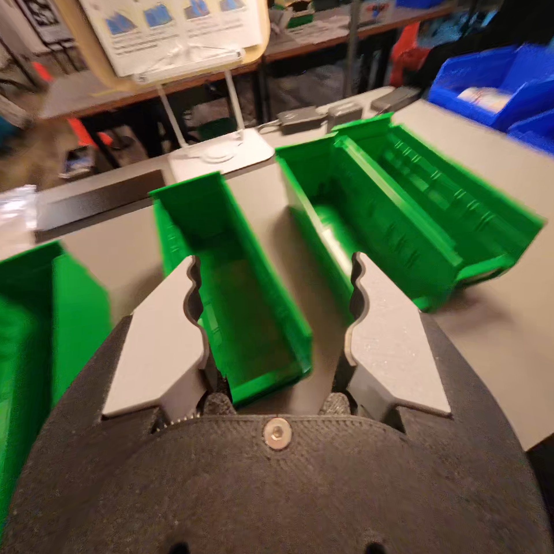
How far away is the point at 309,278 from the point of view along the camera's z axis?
34.2 centimetres

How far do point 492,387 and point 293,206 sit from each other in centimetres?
32.5

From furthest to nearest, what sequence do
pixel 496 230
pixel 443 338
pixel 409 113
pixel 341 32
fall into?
pixel 341 32 → pixel 409 113 → pixel 496 230 → pixel 443 338

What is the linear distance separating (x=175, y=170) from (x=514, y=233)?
23.68 inches

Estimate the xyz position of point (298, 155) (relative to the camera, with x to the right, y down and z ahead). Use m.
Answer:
(0.035, -0.197, 0.378)

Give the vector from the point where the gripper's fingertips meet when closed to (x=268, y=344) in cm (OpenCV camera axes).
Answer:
(-1.1, 10.0, 14.0)

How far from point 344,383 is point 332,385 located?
20.6cm

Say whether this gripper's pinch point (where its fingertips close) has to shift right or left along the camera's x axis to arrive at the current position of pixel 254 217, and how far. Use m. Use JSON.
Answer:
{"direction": "left", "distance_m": 0.042}

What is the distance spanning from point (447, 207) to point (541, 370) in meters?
0.214

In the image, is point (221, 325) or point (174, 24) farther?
point (174, 24)

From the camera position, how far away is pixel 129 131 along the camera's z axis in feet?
8.898

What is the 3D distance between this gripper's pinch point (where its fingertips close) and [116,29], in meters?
0.537

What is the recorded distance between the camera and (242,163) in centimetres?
52.3

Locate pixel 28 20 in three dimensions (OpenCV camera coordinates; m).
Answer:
(-1.825, -1.888, 1.708)

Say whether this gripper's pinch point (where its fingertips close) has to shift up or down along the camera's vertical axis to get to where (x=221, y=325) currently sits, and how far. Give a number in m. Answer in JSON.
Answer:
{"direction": "down", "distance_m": 0.081}

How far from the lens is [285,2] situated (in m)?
1.652

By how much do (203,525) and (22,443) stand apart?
1.060ft

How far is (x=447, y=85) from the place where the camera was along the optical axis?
2.136 ft

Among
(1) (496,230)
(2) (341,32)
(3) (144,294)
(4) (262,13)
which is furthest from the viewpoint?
(2) (341,32)

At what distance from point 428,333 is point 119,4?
62.6 centimetres

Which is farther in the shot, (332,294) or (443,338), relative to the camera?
(332,294)

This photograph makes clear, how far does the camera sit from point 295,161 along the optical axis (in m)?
0.382

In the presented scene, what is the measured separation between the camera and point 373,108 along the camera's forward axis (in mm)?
604

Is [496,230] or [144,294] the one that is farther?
[144,294]

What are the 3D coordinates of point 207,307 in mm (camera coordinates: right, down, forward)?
(-98, 43, 329)

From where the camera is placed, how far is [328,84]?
9.681 ft

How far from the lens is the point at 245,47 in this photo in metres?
0.466
